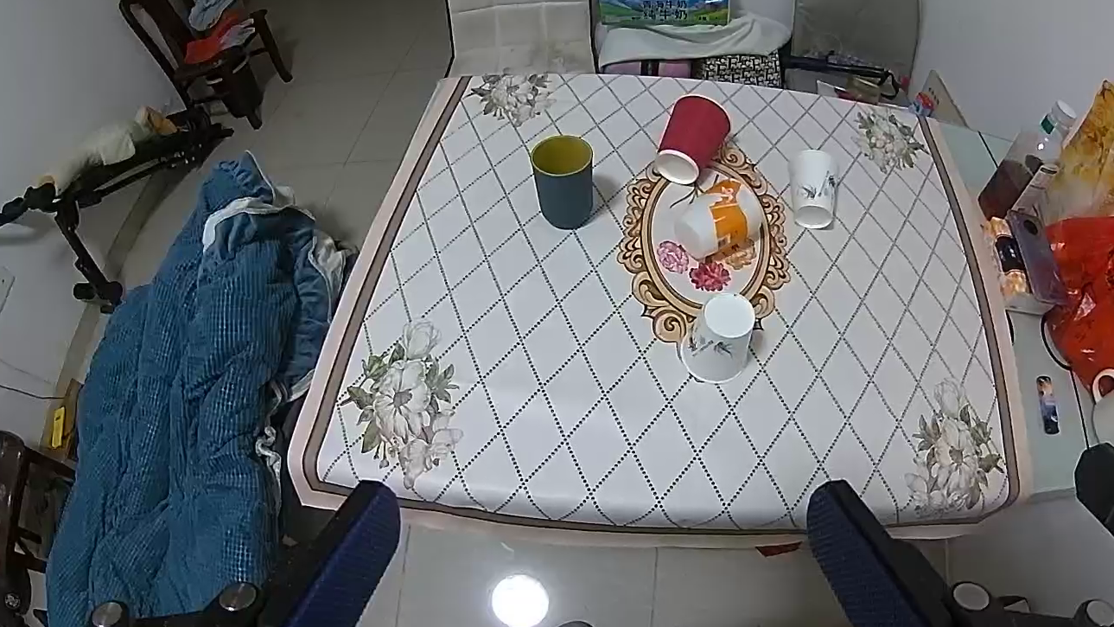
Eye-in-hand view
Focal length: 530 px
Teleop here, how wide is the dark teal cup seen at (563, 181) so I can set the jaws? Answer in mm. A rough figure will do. My estimate is 69 mm.
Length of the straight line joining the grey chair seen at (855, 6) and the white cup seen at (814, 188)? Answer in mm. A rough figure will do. It comes to 1041 mm.
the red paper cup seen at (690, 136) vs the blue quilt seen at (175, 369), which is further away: The blue quilt.
